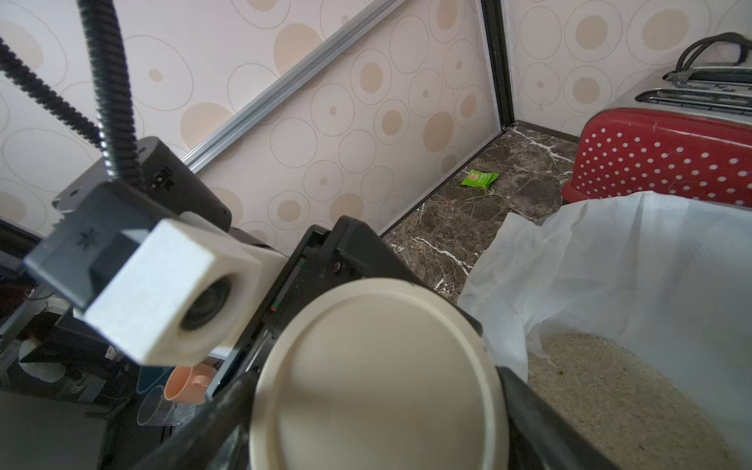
### At what distance from the camera does the round cream lid at 380,389 appear? (Unit: cm)
8.3 centimeters.

### Estimate how far the round cream lid at 380,389 sits to the left or right of the gripper tips. (Unit: cm)
0.1 centimeters right.

